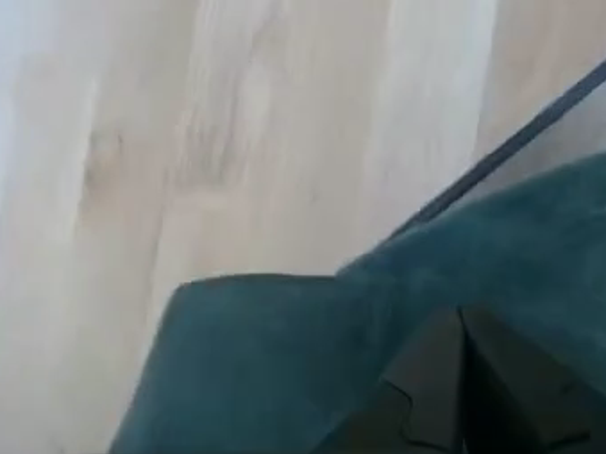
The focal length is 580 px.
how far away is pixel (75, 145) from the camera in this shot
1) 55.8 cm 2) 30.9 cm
2) 30.9 cm
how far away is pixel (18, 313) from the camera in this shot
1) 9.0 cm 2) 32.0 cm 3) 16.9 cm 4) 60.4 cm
2) 32.0 cm
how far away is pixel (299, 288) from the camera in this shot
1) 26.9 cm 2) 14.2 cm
2) 14.2 cm
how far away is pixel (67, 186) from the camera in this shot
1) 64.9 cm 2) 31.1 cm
2) 31.1 cm
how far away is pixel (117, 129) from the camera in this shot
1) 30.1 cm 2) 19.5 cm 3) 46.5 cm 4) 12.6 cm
1) 30.1 cm
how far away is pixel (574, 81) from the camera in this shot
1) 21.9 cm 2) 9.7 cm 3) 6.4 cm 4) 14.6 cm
1) 21.9 cm
